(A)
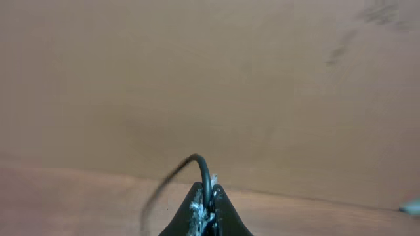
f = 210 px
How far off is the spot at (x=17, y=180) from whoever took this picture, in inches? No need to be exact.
Approximately 25 inches.
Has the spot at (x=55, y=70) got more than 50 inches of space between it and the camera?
No.
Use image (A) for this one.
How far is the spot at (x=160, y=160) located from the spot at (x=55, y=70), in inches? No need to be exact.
Approximately 15 inches.
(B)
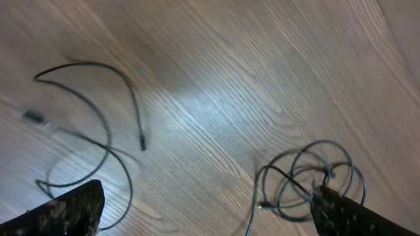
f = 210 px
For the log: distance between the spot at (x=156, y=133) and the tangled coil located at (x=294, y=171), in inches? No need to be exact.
Approximately 11 inches.
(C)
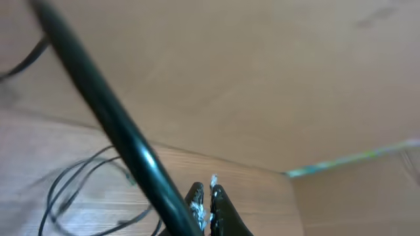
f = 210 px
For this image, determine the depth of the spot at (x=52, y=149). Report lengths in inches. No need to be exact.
Approximately 17 inches.
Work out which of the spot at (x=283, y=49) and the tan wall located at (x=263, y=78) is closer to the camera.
The spot at (x=283, y=49).
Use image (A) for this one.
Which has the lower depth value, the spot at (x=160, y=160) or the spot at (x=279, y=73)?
The spot at (x=279, y=73).
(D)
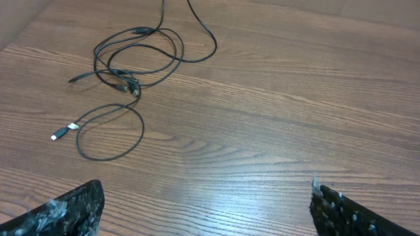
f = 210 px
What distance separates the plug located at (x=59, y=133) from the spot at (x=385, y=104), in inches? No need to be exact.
Approximately 29 inches.
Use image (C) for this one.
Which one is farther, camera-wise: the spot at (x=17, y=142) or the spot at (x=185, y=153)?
The spot at (x=185, y=153).
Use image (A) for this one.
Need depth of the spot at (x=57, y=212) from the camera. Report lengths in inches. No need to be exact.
Approximately 23 inches.
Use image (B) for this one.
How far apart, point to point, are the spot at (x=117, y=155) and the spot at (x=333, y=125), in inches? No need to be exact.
Approximately 16 inches.
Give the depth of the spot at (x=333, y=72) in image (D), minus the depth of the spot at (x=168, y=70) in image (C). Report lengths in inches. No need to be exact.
8 inches.
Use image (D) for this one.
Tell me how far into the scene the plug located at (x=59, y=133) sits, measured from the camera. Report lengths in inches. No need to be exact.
Approximately 16 inches.
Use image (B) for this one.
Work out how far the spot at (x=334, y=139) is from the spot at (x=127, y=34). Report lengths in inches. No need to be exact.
Approximately 16 inches.
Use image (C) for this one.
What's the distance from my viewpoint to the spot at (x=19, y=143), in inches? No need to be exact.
Approximately 15 inches.
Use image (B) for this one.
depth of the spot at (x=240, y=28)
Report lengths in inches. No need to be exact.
Approximately 13 inches.
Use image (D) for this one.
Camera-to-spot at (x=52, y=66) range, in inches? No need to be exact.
Approximately 19 inches.
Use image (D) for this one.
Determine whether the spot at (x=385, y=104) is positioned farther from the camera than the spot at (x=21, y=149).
Yes.
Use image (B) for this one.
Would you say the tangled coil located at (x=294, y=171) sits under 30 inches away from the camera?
Yes.
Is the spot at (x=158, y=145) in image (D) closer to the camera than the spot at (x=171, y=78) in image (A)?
Yes.
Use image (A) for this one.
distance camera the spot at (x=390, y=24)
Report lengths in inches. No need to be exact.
Approximately 17 inches.
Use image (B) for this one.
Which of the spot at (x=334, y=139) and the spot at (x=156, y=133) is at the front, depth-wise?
The spot at (x=156, y=133).
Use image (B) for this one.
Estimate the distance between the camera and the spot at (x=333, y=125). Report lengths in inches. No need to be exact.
Approximately 16 inches.
